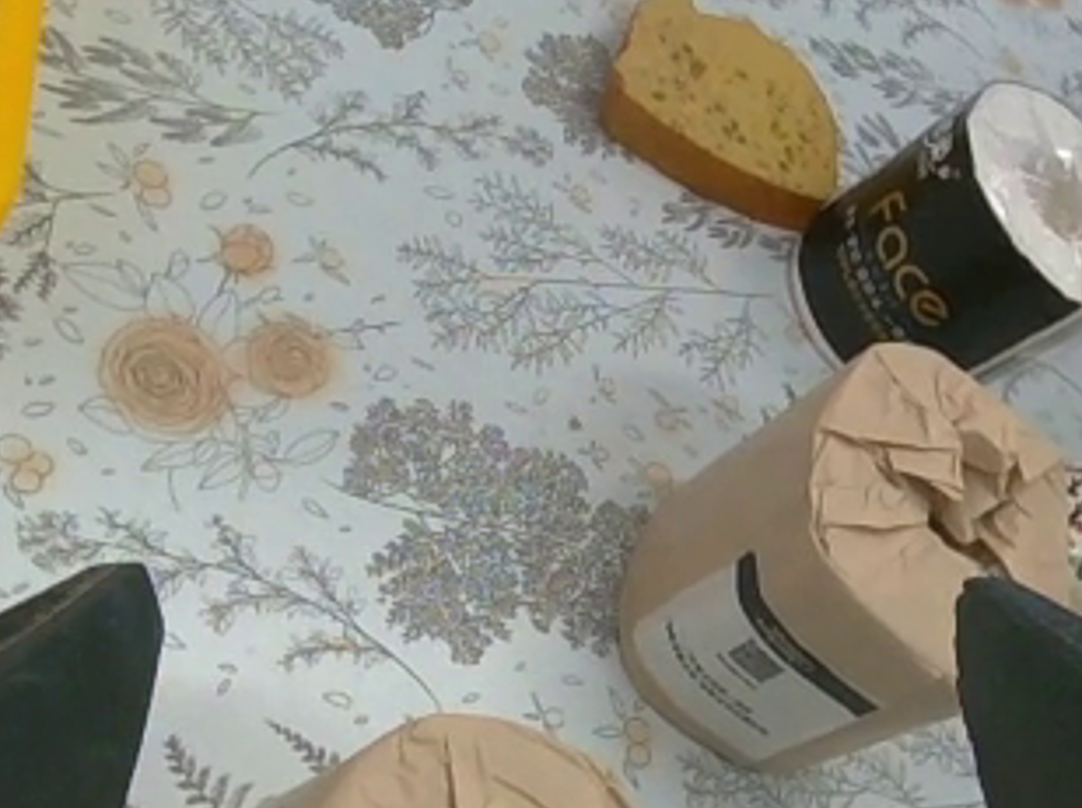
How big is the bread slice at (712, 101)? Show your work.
True size: about 10.6 cm
Endpoints: (625, 47), (834, 176)
Size in the image = sqrt((834 - 625)^2 + (176 - 47)^2) = 246 px
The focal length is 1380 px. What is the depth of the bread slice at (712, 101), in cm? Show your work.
Depth = focal length * true size / size in the image = 1380 * 10.6 / 246 = 59.5 cm
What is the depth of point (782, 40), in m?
0.65
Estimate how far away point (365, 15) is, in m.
0.51
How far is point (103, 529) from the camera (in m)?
0.38
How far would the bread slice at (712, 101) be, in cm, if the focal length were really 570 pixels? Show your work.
Depth = focal length * true size / size in the image = 570 * 10.6 / 246 = 24.6 cm
